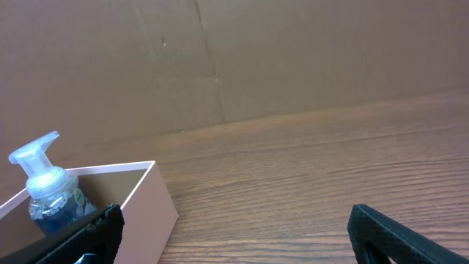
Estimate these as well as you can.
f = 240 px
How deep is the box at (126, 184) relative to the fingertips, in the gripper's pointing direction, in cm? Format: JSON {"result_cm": 21.0}
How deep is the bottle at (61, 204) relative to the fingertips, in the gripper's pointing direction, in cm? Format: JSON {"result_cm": 15.0}
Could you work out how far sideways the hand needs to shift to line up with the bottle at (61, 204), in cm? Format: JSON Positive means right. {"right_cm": -21.0}
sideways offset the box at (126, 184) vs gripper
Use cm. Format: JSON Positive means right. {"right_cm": -15.7}
